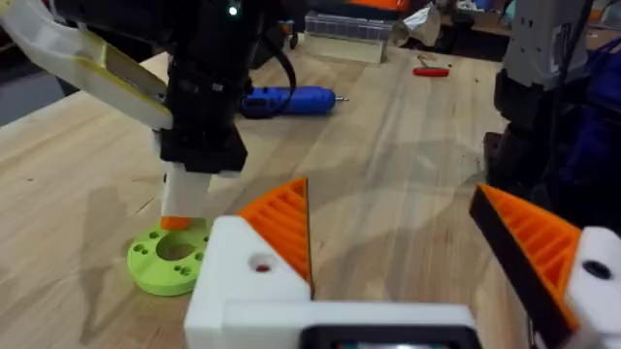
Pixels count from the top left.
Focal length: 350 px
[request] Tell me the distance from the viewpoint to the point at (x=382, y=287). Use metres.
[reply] 0.338
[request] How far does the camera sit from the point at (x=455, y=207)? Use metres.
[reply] 0.434
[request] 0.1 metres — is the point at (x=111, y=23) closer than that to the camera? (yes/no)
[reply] no
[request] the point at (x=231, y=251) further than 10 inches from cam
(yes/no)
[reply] no
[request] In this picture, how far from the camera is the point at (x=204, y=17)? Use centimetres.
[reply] 24.6
